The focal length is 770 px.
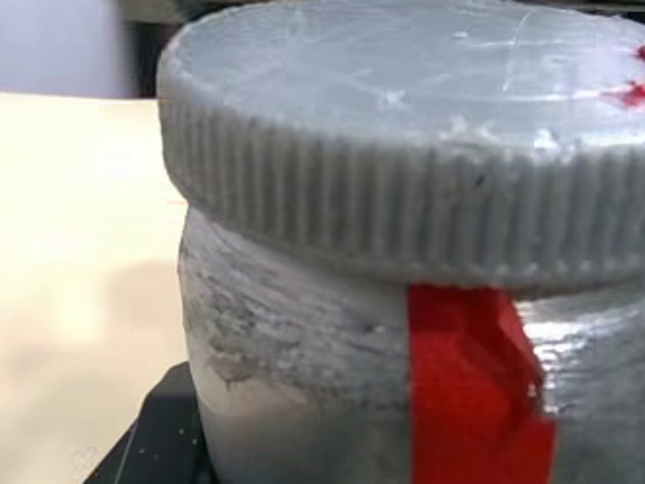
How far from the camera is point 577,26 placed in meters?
0.074

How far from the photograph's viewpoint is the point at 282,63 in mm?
63

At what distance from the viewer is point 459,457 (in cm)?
5.4

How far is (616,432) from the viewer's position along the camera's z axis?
2.15 inches

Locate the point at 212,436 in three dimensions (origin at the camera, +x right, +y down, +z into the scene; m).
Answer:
(-0.009, 0.017, 0.065)

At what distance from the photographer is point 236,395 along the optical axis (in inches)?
2.36

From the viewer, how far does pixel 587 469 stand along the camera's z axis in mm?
55

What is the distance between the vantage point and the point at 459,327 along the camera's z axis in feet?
0.172

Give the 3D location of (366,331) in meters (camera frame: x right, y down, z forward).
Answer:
(0.003, 0.006, 0.053)

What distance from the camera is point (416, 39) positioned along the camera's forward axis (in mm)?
69

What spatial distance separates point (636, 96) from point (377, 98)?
0.064ft

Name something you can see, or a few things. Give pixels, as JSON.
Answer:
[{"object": "lid", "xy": [467, 140]}]
